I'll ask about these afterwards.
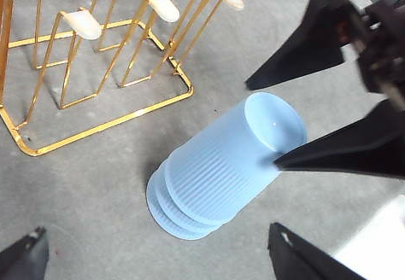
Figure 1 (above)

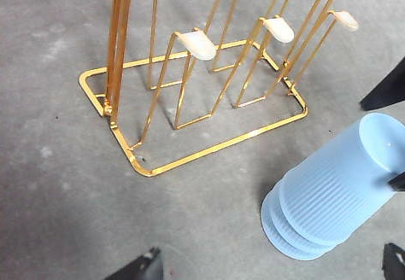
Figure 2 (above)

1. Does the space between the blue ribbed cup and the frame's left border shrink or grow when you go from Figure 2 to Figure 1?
Shrink.
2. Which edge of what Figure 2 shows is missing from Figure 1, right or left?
Left.
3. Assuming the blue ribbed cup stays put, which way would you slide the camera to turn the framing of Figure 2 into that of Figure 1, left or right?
Right.
